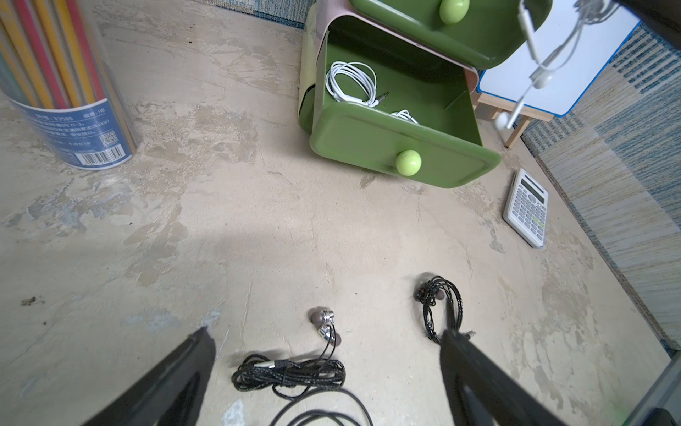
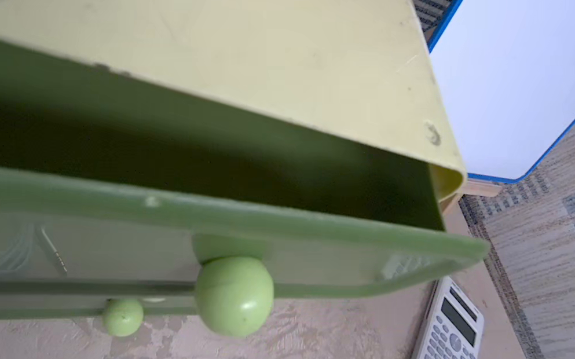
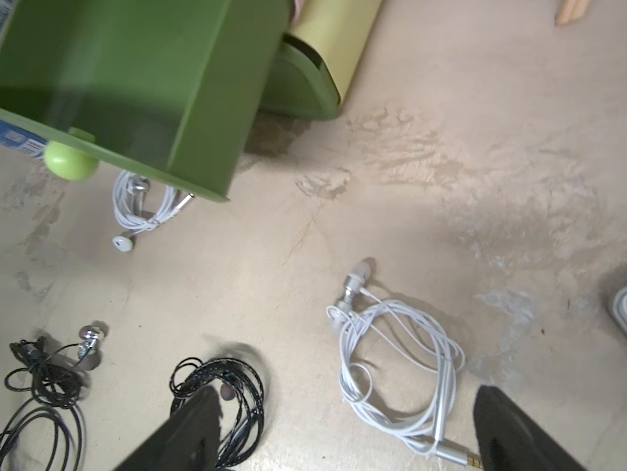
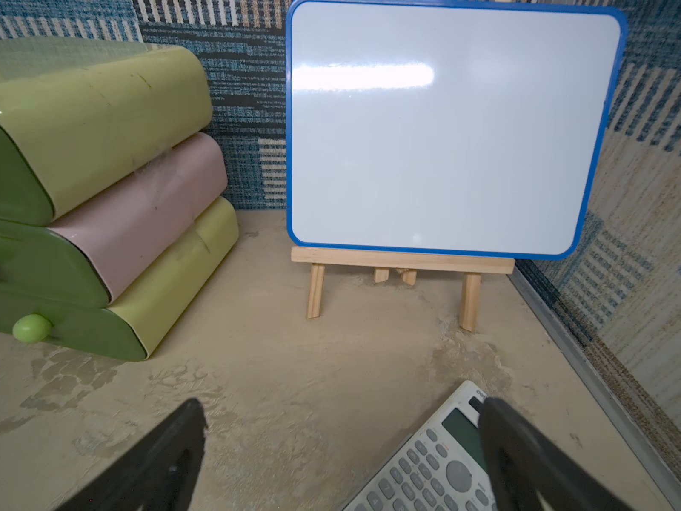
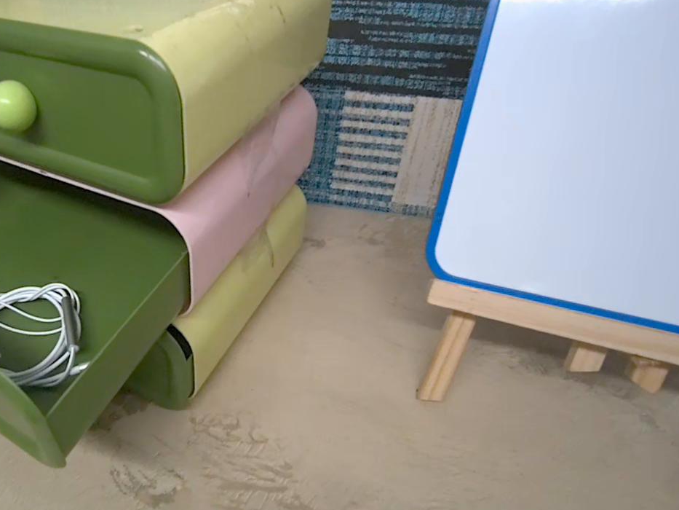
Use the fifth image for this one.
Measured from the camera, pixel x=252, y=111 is 280 millimetres away.
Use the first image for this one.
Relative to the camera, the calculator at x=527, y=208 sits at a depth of 442 millimetres.
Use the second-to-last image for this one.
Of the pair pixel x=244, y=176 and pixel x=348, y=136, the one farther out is pixel x=244, y=176.
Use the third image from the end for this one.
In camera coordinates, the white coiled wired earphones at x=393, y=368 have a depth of 186 millimetres.
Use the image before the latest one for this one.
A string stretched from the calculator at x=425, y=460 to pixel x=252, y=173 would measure 473 millimetres.
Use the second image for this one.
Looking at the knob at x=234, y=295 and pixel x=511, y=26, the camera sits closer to the knob at x=234, y=295.
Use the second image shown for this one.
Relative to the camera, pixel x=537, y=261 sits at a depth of 582 millimetres.
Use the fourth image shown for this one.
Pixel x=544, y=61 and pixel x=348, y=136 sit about 185 millimetres from each other.
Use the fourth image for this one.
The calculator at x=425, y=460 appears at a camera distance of 225 millimetres.
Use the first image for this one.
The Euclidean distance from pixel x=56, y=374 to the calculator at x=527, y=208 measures 628 millimetres.
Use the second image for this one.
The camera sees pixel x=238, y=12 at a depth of 108 millimetres.
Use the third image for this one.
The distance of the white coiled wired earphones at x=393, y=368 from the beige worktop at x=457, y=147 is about 148 millimetres.
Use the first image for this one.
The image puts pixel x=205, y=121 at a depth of 291 millimetres.
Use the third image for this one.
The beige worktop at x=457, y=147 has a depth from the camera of 203 millimetres.
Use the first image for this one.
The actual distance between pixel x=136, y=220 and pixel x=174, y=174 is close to 55 millimetres.
